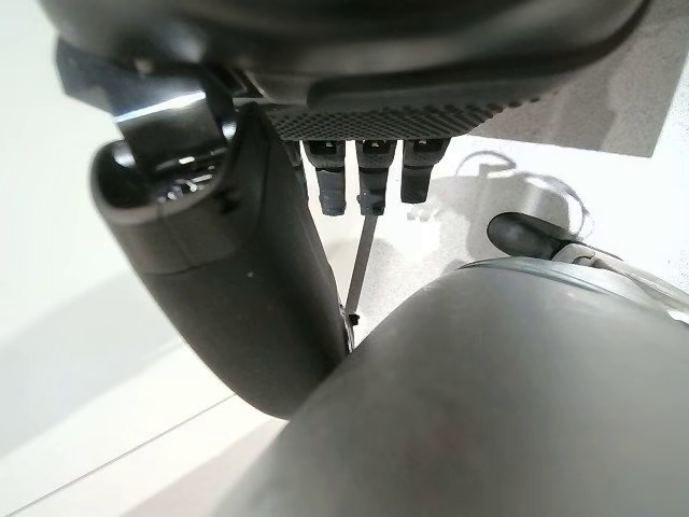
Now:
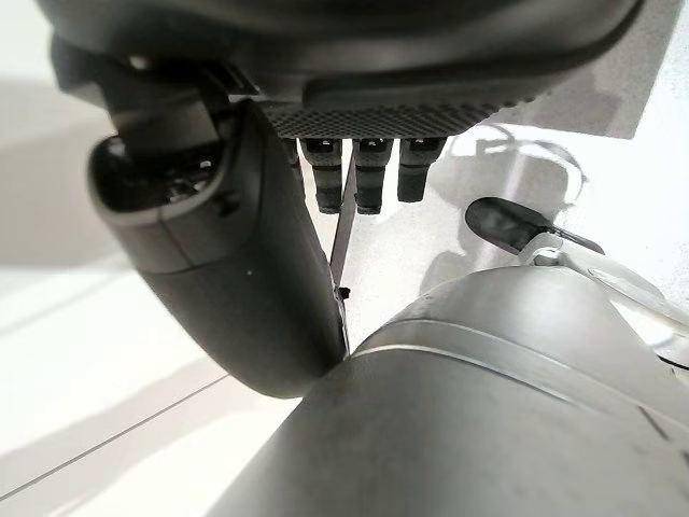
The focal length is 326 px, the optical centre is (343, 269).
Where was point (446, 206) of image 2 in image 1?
[466, 221]
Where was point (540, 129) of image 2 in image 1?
[560, 148]
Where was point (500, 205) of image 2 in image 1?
[520, 219]
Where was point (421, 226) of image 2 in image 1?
[440, 241]
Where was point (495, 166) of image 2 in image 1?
[515, 183]
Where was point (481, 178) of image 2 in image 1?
[501, 194]
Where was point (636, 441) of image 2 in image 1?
out of view
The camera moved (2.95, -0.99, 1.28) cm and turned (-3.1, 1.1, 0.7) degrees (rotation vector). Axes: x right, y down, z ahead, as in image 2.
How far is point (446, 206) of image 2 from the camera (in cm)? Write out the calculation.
Match in image 1: (466, 221)
Lens distortion: small
Corrected for the turn = (466, 221) rotated by (3.1, -1.1, -0.7) degrees = (459, 202)
Shift in x = 459 - 446 = 13 px
Pixels from centre = 459 - 343 = 116 px
Depth = (focal length × move right - pixels from centre × move ahead) / shift = (326 × 2.95 - 116 × 1.28) / 13 = (961.7 - 148.48) / 13 = 813.22 / 13 = 62.6 cm
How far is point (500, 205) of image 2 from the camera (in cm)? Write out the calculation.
Match in image 1: (520, 219)
Lens distortion: small
Corrected for the turn = (520, 219) rotated by (3.1, -1.1, -0.7) degrees = (513, 199)
Shift in x = 513 - 500 = 13 px
Pixels from centre = 513 - 343 = 170 px
Depth = (focal length × move right - pixels from centre × move ahead) / shift = (326 × 2.95 - 170 × 1.28) / 13 = (961.7 - 217.6) / 13 = 744.1 / 13 = 57.2 cm
